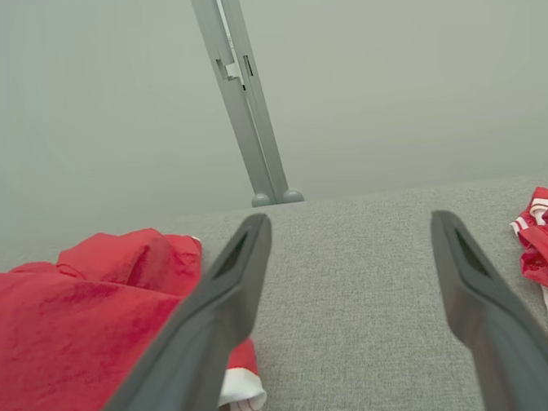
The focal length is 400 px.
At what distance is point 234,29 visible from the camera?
0.679 meters

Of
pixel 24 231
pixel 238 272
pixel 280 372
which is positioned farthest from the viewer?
pixel 24 231

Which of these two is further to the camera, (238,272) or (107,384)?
(107,384)

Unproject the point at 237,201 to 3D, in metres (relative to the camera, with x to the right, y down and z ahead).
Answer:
(-0.072, -0.008, 0.849)

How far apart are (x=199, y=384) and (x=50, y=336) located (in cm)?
19.6

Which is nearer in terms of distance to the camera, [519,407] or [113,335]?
[519,407]

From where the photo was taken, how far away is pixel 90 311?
0.243 metres

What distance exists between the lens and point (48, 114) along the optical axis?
85.8 centimetres

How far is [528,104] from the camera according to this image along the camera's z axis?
607 mm

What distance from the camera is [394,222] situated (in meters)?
0.378

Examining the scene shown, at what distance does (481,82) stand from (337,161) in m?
0.284

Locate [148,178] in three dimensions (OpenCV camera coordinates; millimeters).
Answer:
(-255, -57, 875)

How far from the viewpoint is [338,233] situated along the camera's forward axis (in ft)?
1.254

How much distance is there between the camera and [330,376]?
9.66 inches

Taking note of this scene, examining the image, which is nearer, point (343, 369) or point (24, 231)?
point (343, 369)

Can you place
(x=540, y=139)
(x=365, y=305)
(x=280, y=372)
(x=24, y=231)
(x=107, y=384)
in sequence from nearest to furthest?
(x=107, y=384)
(x=280, y=372)
(x=365, y=305)
(x=540, y=139)
(x=24, y=231)

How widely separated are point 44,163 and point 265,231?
3.131 ft

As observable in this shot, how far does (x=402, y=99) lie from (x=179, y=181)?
47.4 centimetres

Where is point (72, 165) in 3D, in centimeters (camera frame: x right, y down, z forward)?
(-41.7, -8.6, 90.6)

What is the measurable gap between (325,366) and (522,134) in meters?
0.589

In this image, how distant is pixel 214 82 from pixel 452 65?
412 mm

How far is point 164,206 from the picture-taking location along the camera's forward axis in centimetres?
90.3

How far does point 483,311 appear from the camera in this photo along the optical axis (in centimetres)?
7.4
